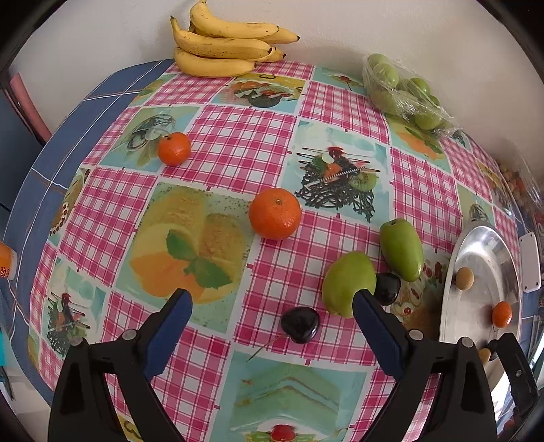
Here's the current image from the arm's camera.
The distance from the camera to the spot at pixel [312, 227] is 7 in.
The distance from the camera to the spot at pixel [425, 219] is 7 in.
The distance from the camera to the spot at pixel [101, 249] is 6 in.
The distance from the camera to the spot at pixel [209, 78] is 11 in.
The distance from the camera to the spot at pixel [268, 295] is 6 in.
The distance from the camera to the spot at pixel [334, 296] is 5 in.
